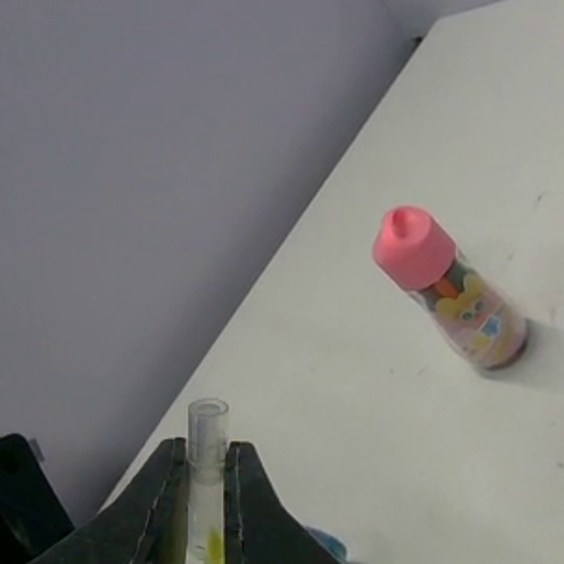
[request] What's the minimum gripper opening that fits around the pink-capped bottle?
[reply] ~35 mm
